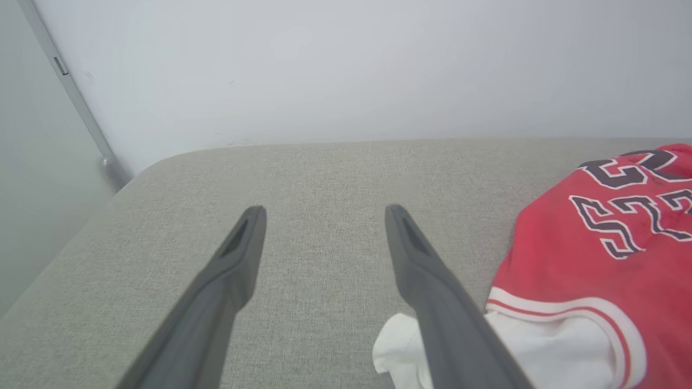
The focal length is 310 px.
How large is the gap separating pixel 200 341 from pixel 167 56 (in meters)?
0.664

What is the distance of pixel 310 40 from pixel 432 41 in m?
0.219

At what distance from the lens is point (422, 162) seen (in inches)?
15.42

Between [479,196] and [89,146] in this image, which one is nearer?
[479,196]

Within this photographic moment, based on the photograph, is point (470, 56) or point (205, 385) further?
point (470, 56)

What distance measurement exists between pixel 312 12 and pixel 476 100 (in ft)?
1.151

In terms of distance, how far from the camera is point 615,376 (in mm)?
137

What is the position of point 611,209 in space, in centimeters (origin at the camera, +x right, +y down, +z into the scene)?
(21.2, 1.2, 24.1)

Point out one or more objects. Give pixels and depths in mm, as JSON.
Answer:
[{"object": "garment", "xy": [625, 277], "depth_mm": 186}]

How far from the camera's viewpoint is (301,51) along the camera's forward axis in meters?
0.556

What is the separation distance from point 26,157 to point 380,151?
24.96 inches

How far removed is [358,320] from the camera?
0.715ft

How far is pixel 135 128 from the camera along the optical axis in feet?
2.174

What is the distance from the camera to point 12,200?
1.587ft

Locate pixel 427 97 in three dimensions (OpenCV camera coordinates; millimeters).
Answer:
(159, -191, 601)

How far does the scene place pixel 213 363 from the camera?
0.063m

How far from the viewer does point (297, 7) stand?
0.513m

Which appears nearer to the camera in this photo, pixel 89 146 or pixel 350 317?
pixel 350 317
